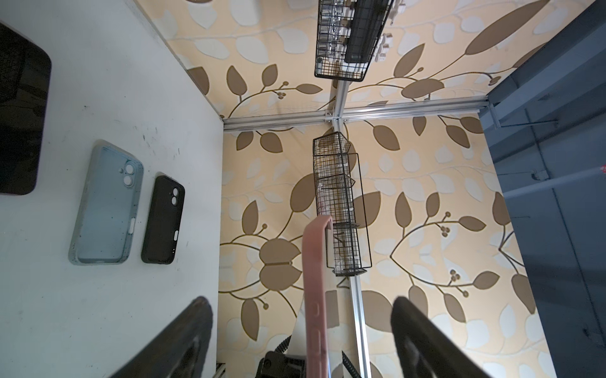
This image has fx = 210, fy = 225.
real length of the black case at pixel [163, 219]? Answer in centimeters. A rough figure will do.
about 15 cm
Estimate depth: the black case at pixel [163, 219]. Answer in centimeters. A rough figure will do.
about 40 cm
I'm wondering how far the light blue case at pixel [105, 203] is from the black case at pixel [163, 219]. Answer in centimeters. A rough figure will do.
about 11 cm
